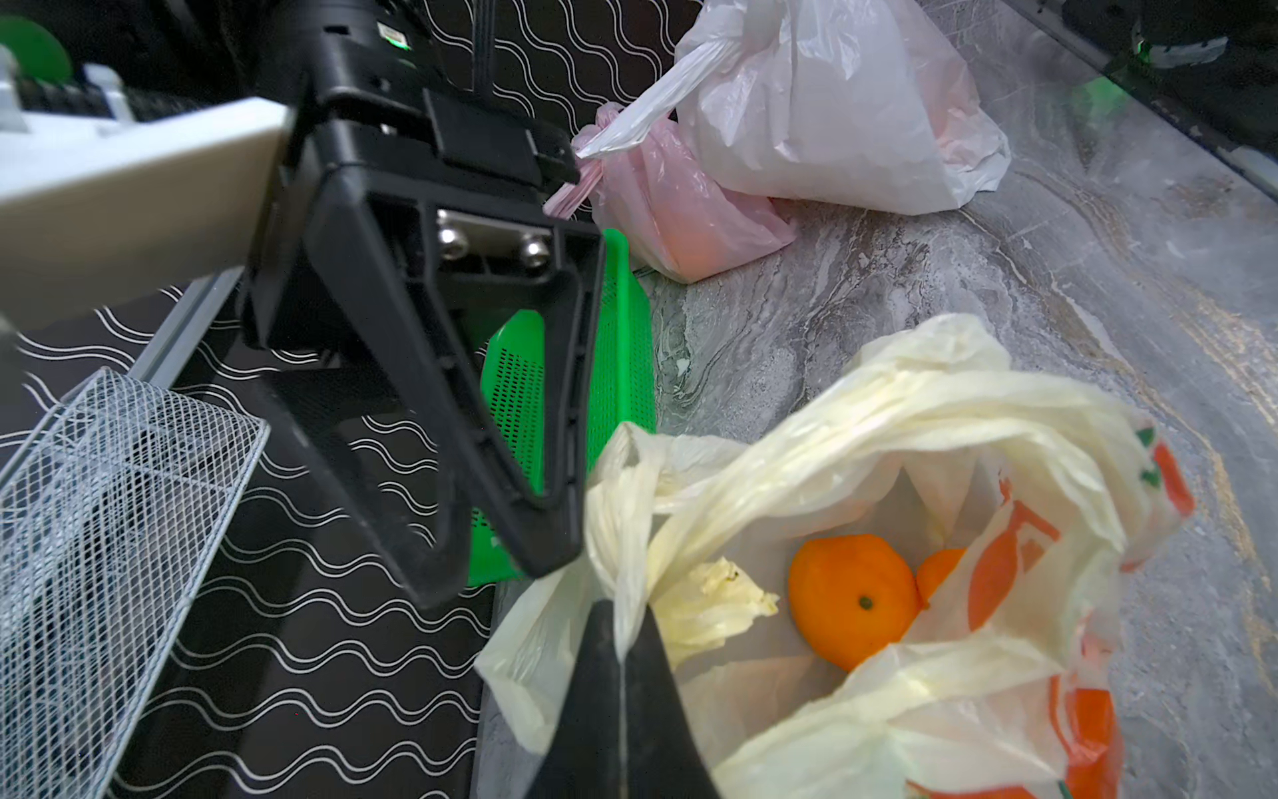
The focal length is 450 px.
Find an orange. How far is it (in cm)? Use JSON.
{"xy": [854, 594], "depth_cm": 24.2}
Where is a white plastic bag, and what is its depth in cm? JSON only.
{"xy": [916, 403], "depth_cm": 10.9}
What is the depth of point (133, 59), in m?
0.120
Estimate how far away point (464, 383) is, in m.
0.086
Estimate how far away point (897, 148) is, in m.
0.327
